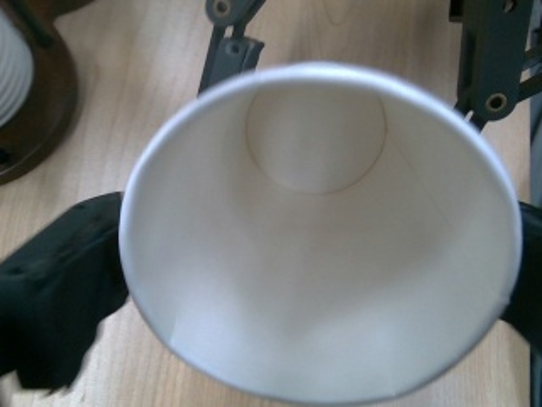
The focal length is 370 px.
Depth reading at the spot at (405, 66)? A rough figure will do.
22 cm.
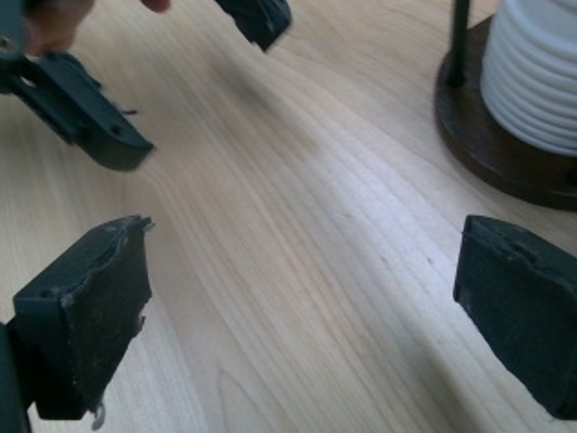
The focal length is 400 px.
Depth reading at the spot at (258, 227)? A rough figure will do.
19 cm.
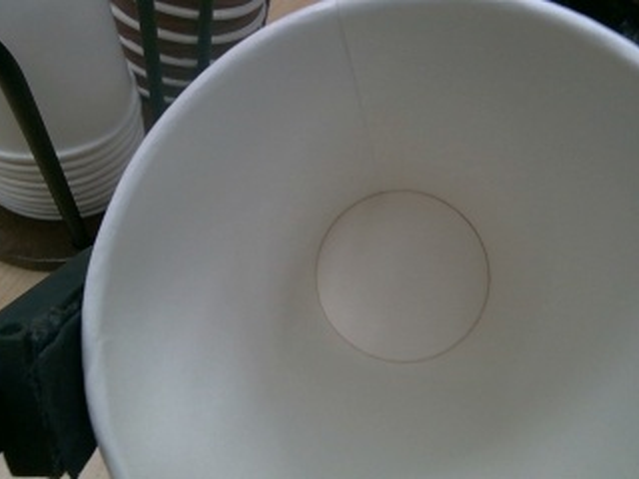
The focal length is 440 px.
Depth reading at the spot at (60, 108)? A rough figure will do.
16 cm.
